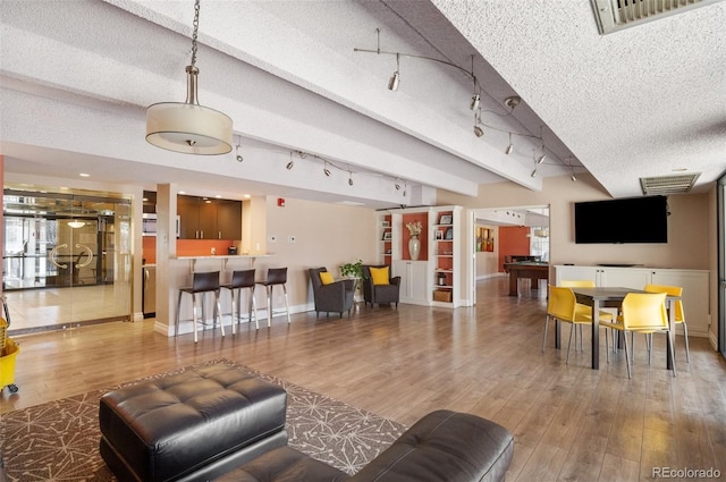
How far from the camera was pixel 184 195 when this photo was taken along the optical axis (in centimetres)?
763

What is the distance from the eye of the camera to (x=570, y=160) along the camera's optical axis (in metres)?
6.18

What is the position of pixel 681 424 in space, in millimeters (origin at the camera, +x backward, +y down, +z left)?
(-2887, 1436, -2486)

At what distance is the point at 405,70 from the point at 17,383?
479 cm

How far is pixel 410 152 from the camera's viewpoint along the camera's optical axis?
220 inches

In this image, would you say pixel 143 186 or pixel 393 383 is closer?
pixel 393 383

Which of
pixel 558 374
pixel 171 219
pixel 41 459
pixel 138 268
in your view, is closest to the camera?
pixel 41 459

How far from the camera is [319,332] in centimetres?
593

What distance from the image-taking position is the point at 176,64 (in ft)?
9.55

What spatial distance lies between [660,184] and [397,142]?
380 cm

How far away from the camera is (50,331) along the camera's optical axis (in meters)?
5.89

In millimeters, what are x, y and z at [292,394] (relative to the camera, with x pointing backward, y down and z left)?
(-3439, 1426, 660)

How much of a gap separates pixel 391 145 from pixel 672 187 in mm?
4273

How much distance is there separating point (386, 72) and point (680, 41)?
1942 millimetres

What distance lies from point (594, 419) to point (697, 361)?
271cm

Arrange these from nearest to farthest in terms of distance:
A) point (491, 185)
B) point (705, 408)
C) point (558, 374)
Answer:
point (705, 408) < point (558, 374) < point (491, 185)

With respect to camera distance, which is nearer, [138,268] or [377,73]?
[377,73]

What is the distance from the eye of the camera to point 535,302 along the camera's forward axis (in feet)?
29.6

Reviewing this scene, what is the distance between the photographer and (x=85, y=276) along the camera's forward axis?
6586mm

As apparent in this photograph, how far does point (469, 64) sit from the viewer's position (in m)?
2.97

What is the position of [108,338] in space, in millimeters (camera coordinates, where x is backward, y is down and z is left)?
(-5512, 1455, 3799)

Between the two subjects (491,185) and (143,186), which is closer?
(143,186)

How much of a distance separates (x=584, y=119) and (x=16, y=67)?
3916 mm
